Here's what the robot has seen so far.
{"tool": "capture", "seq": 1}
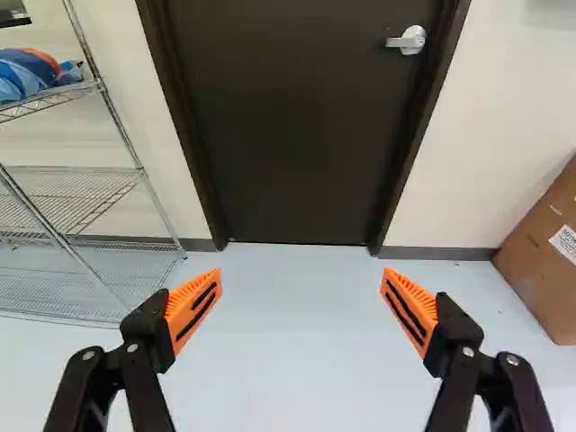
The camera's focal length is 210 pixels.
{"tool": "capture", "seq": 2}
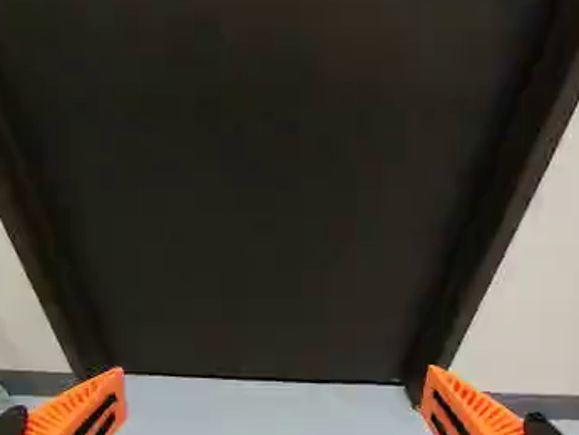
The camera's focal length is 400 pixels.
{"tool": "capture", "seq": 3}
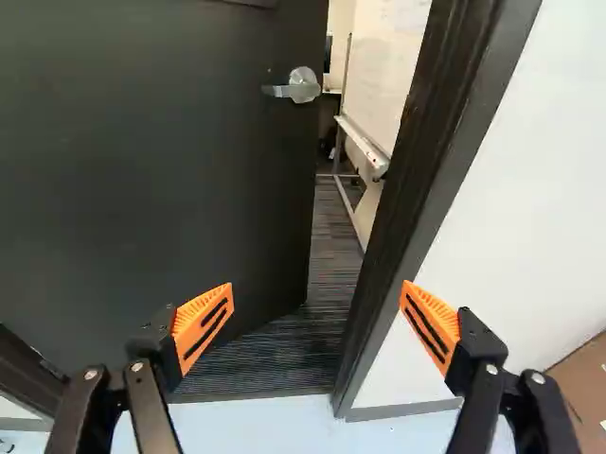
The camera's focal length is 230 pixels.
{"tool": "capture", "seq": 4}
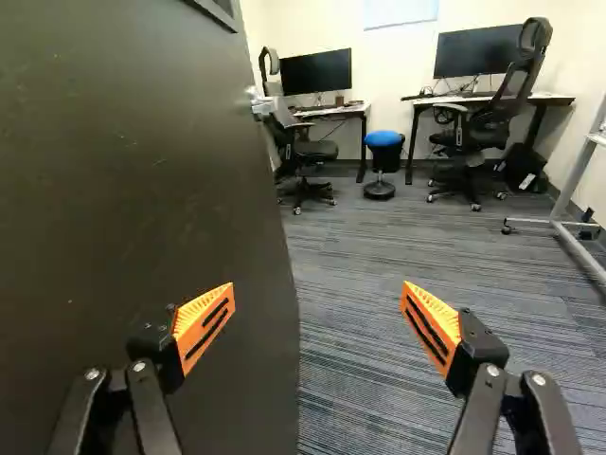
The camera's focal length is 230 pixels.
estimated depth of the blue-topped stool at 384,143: 190.3 centimetres
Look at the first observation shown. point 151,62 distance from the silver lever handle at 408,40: 90.7 centimetres
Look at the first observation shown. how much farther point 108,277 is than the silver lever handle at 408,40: 49.1 centimetres
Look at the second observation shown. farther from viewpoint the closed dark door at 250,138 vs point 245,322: Point 245,322
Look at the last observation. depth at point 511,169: 222.4 centimetres
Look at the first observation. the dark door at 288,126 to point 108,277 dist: 127.0 centimetres
